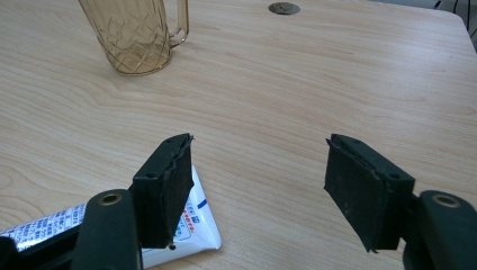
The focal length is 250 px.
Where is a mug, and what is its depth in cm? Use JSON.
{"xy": [128, 23], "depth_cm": 23.2}
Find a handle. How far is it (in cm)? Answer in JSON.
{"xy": [178, 38], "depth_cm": 29.8}
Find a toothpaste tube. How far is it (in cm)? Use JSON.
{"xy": [196, 236], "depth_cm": 14.3}
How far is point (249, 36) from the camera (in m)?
0.322
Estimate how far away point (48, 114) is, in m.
0.228
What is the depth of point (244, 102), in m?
0.237
